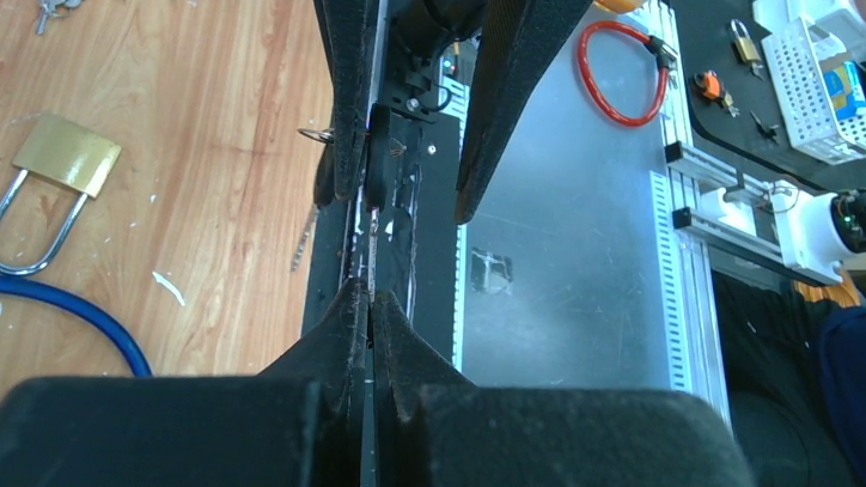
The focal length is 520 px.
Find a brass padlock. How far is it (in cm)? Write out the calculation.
Pixel: (66, 153)
Opposite edges: (3, 273), (82, 126)
Size in the image = sqrt((82 - 3)^2 + (273 - 126)^2) = 167 px
Actual size: about 11.4 cm
Distance = focal length * actual size / size in the image = 520 * 11.4 / 167 = 35.5 cm
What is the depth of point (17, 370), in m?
0.333
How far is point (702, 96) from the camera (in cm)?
91.8
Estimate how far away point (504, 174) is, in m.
0.601
